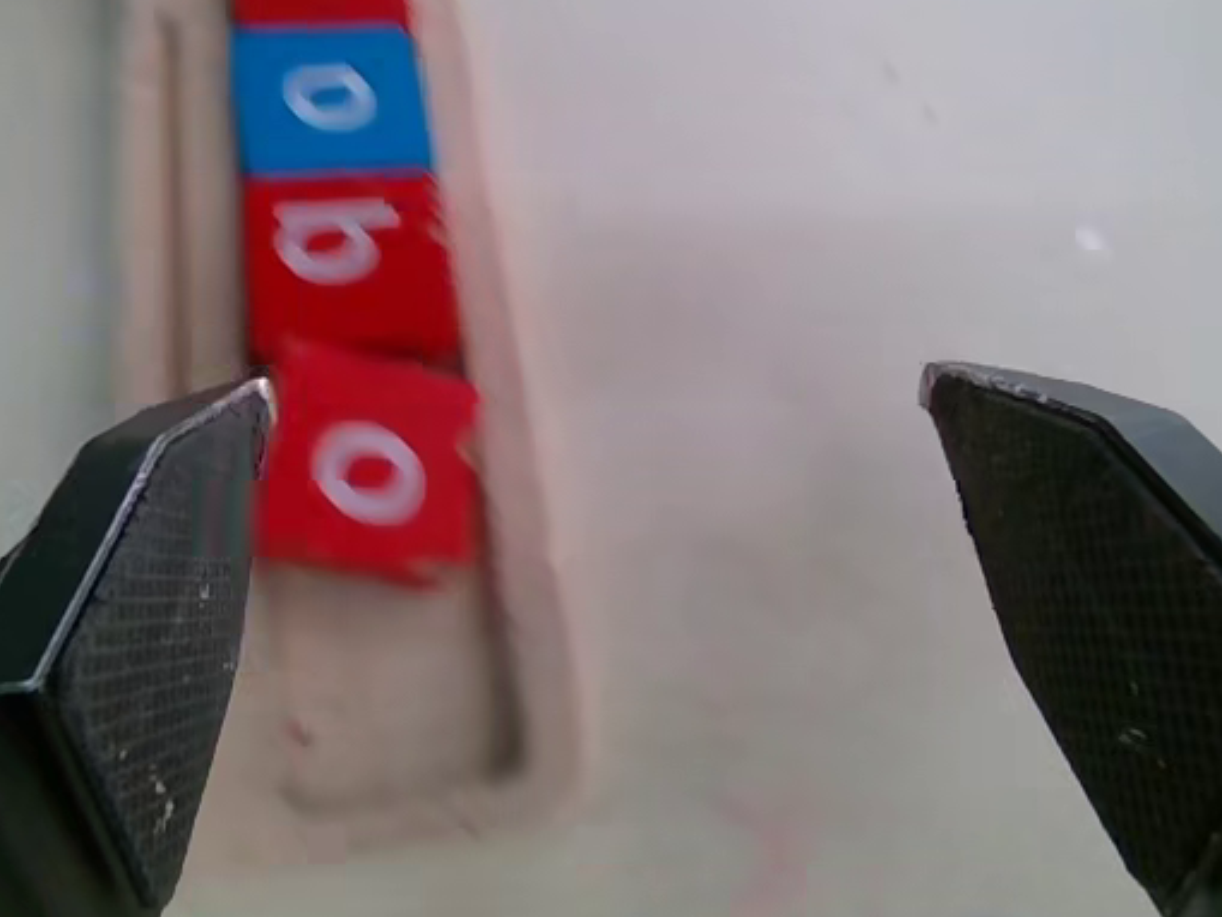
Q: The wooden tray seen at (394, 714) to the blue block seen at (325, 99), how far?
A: 0.097m.
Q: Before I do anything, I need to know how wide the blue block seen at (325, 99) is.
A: 0.031m.
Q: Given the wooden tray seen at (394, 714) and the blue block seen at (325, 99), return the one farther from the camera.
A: The blue block.
